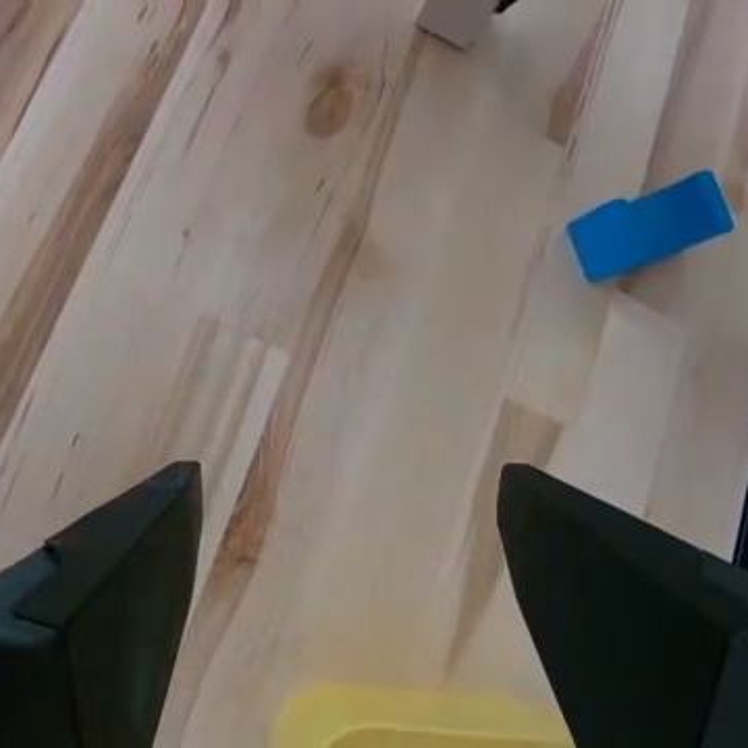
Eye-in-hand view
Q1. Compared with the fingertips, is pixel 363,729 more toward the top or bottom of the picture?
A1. Bottom

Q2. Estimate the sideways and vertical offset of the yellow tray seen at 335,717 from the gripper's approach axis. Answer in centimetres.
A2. Right 0.1 centimetres, then down 13.3 centimetres

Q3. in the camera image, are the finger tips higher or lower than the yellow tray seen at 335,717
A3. Higher

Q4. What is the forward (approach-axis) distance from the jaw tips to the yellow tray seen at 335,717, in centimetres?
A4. Approx. 8.1 centimetres

